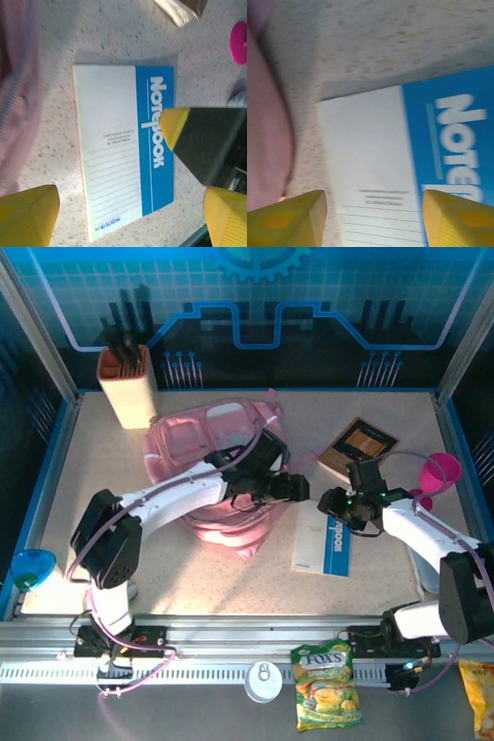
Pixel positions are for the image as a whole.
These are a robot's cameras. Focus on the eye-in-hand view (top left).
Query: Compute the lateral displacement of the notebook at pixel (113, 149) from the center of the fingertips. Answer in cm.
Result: left 2.1 centimetres
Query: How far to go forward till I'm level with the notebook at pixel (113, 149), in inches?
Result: about 5.1 inches
